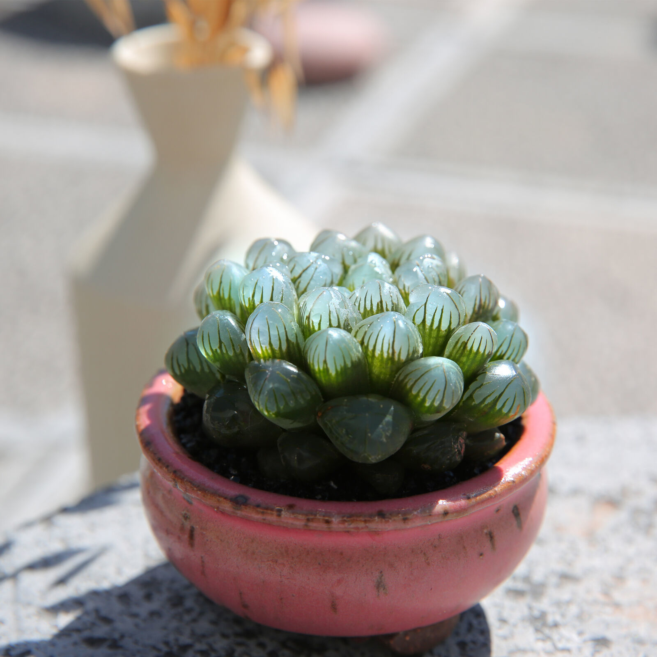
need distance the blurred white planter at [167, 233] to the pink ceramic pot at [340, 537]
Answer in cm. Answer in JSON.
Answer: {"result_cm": 18.8}
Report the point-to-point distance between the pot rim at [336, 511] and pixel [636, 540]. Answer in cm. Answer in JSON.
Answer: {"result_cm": 13.0}
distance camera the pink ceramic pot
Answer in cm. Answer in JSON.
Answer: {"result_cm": 25.1}
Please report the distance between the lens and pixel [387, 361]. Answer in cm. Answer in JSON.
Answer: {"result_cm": 25.3}
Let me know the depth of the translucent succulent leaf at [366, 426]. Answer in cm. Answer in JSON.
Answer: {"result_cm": 24.6}
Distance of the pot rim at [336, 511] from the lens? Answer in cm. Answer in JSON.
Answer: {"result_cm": 24.9}
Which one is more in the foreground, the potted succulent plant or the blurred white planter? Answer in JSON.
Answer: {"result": "potted succulent plant"}
